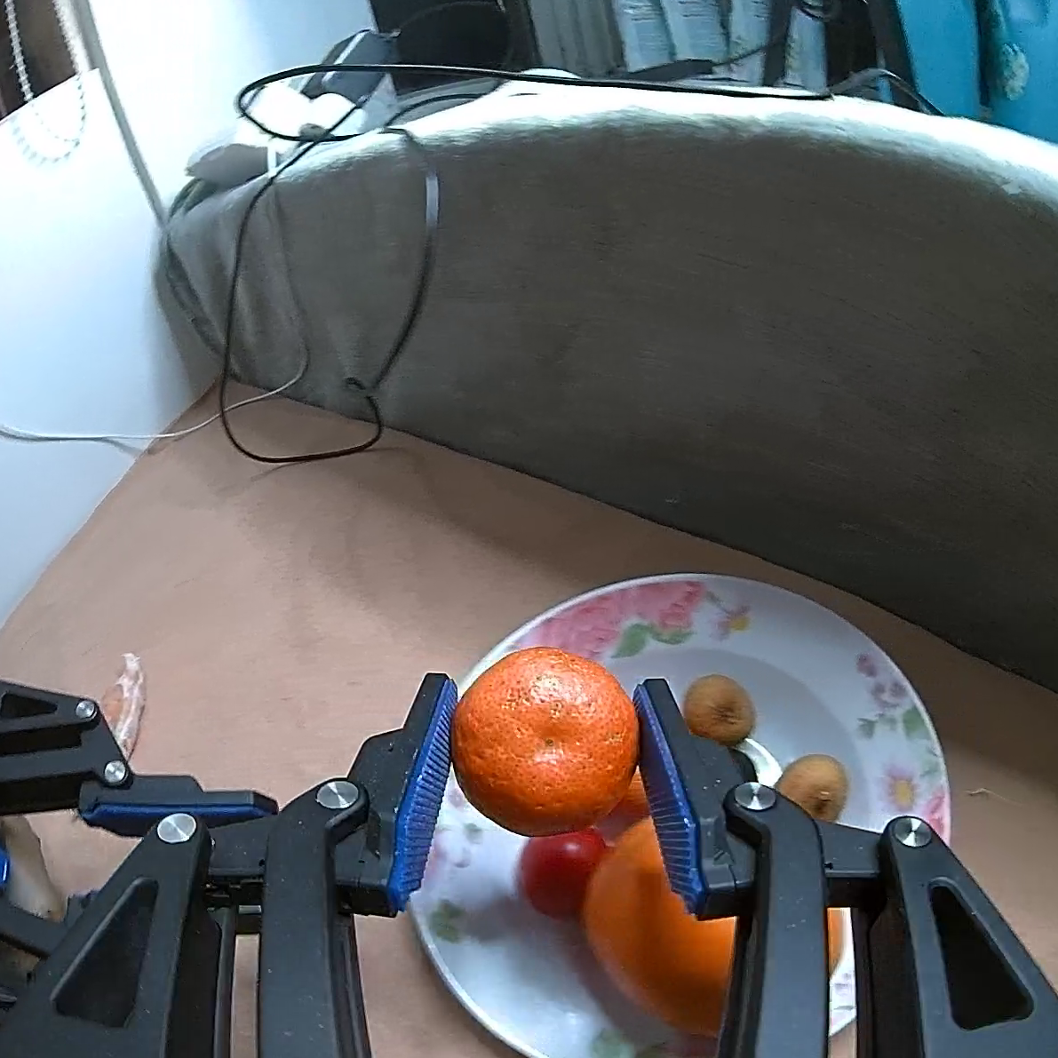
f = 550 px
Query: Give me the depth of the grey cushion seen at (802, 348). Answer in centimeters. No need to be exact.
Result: 15 cm
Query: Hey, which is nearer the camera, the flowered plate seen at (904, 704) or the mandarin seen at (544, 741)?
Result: The mandarin
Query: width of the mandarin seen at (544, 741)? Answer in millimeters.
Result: 38 mm
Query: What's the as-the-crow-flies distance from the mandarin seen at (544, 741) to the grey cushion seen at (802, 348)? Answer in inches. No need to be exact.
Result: 5 in
